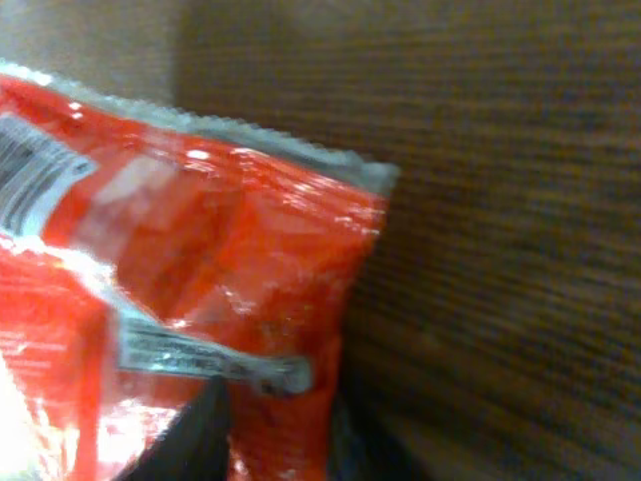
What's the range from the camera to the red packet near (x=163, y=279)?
I'd estimate 9.0 cm.
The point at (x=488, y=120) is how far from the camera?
It's roughly 7.3 cm from the lens.
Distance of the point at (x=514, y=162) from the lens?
It's about 7.1 cm away.
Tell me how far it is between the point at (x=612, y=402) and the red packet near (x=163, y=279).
About 8.1 cm, straight-line.
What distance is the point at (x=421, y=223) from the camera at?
Looks like 8.2 cm.
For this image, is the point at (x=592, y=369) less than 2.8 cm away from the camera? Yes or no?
No
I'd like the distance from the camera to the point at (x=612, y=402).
6.9 cm.
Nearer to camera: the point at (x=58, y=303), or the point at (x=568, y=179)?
It's the point at (x=568, y=179).
